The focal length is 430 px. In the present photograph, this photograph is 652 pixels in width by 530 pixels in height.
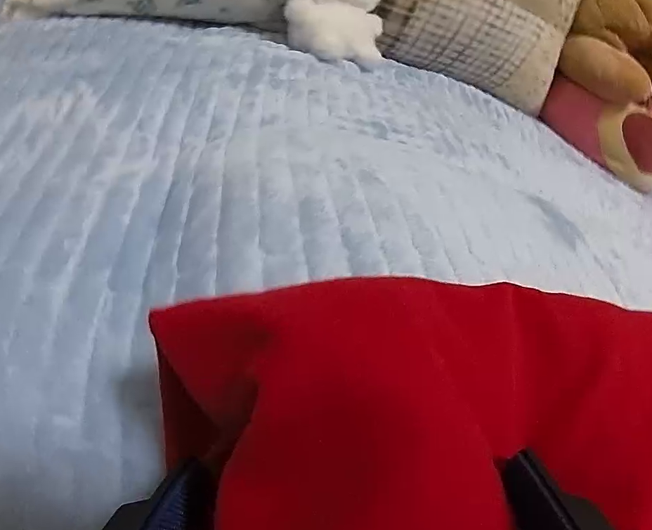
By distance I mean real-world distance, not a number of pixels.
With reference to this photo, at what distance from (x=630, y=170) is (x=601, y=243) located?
436mm

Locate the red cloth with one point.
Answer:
(416, 424)

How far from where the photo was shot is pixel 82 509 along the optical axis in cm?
10.1

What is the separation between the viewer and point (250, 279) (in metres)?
0.17

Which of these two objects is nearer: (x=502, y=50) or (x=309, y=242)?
(x=309, y=242)

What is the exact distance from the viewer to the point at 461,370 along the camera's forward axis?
111 mm

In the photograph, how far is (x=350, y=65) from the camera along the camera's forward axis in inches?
17.54

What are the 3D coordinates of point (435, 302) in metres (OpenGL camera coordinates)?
(0.032, -0.011, -0.126)

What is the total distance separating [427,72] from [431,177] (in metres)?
0.35

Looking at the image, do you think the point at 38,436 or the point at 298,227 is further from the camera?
the point at 298,227

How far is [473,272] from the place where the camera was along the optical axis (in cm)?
20.4

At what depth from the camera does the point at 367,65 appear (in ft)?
1.50

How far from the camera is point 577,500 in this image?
0.238ft

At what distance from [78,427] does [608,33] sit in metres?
0.83

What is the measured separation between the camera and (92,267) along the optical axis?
6.53 inches

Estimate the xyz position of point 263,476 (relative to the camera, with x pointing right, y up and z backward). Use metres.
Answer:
(-0.014, -0.044, -0.084)

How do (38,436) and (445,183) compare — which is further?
(445,183)

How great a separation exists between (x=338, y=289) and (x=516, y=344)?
5.9cm
